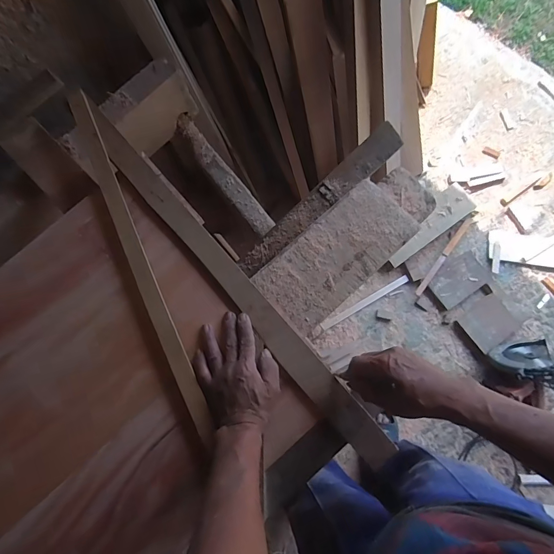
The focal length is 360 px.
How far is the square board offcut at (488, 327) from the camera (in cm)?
124.6
